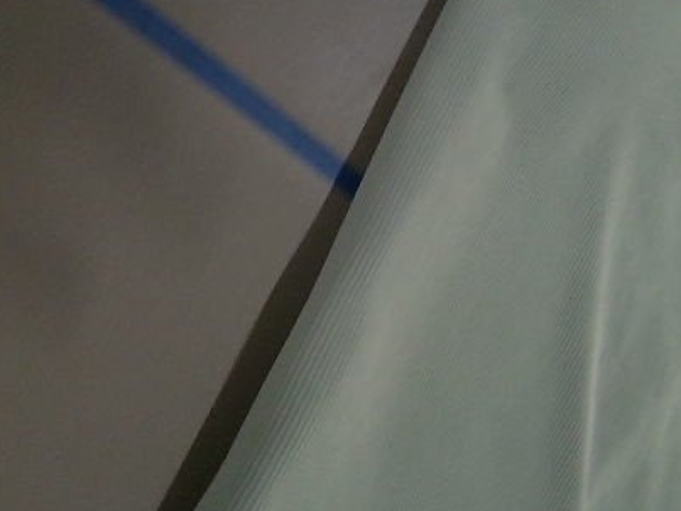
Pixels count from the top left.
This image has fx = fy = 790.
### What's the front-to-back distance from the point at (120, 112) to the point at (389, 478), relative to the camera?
around 0.054 m

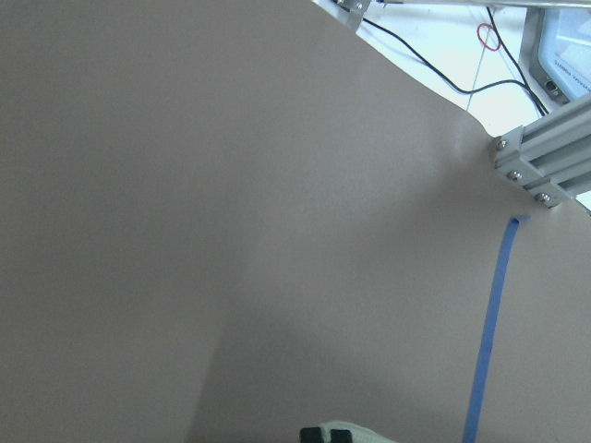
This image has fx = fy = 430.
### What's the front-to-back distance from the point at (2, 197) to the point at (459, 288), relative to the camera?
around 0.100 m

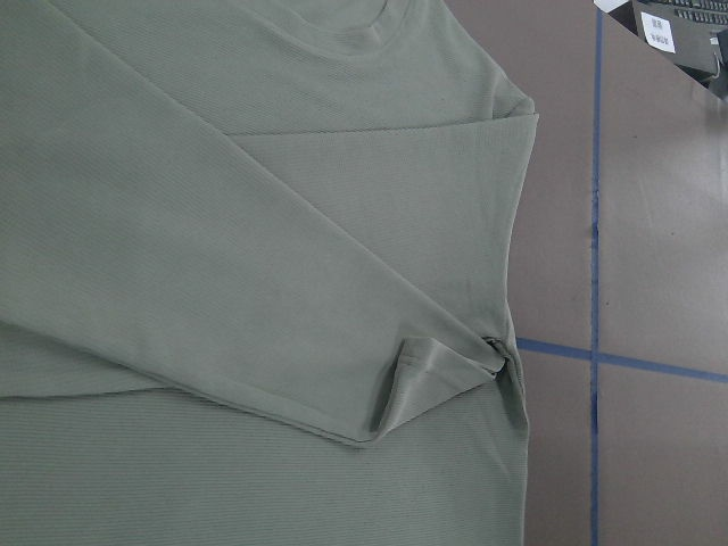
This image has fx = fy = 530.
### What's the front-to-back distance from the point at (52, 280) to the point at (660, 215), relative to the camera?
around 0.355 m

